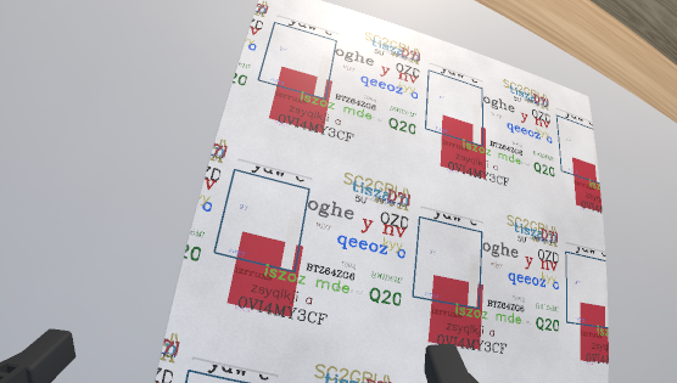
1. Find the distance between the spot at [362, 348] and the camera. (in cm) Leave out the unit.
20.8
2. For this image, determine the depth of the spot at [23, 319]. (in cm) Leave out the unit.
17.2
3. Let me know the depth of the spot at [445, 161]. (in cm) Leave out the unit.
25.5
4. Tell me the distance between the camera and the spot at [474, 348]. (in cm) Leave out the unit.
22.2
